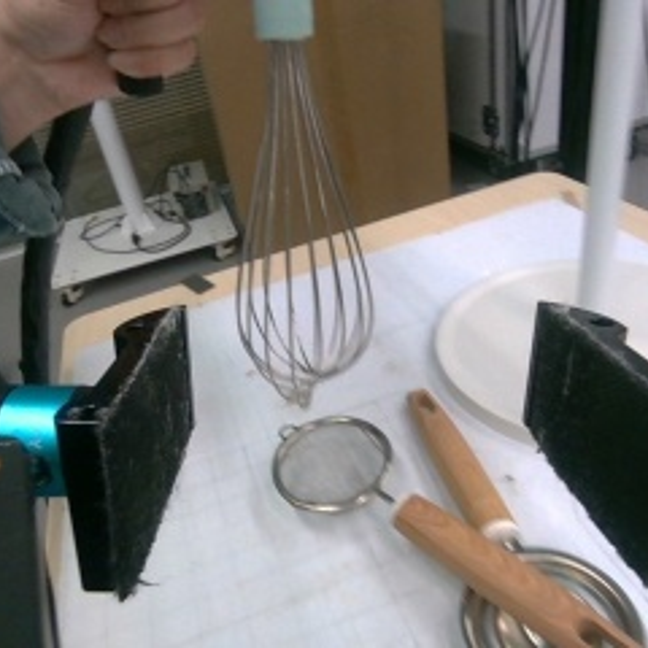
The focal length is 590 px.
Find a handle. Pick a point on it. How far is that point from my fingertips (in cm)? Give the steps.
Where the fingertips would meet: pixel (346, 357), depth ≈ 11.2 cm
Handle: pixel (508, 581), depth ≈ 25.0 cm
Forward = object depth - fingertip depth = 25.0 - 11.2 = 13.8 cm
Right of the fingertips ≈ 8.1 cm
Down from the fingertips ≈ 10.5 cm
Distance = √(forward² + right² + down²) = √(13.8² + 8.1² + 10.5²) = 19.1 cm
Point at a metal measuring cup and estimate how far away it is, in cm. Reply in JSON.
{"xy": [579, 576], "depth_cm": 26.3}
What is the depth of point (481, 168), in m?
2.338
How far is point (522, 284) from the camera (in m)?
0.471
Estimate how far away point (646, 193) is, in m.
2.036
